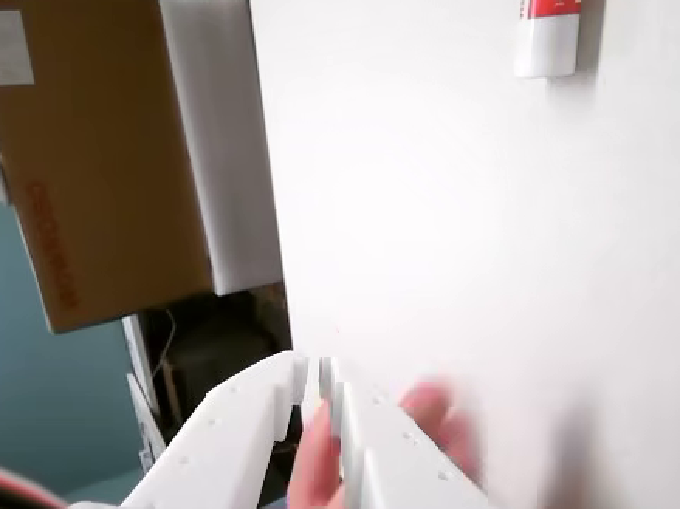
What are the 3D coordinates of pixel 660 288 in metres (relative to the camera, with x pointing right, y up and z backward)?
(0.103, -0.011, -0.186)

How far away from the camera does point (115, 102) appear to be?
2.877 ft

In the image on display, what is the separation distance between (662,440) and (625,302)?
0.050m

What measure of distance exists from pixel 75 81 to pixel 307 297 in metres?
0.632

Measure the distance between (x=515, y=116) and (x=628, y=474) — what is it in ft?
0.465

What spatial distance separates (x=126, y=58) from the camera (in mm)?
873

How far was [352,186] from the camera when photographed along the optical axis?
342 mm

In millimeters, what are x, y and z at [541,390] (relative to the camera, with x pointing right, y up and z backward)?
(86, -59, -239)

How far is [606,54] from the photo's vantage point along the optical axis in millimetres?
184

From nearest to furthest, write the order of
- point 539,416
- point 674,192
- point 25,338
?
point 674,192
point 539,416
point 25,338

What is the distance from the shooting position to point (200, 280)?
3.296ft

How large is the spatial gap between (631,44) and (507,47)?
0.047 meters

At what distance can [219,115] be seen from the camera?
939 millimetres

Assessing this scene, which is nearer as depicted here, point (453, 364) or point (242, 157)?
point (453, 364)

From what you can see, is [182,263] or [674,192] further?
[182,263]

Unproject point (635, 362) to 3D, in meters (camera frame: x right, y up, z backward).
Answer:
(0.103, -0.038, -0.198)

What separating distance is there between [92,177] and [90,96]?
0.419 feet

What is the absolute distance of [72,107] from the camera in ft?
2.778

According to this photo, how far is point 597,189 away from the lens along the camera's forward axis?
0.198 metres

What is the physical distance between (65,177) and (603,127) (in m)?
0.862

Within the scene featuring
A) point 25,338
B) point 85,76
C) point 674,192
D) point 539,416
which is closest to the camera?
point 674,192

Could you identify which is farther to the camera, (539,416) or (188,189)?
(188,189)

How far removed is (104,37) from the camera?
0.854 metres
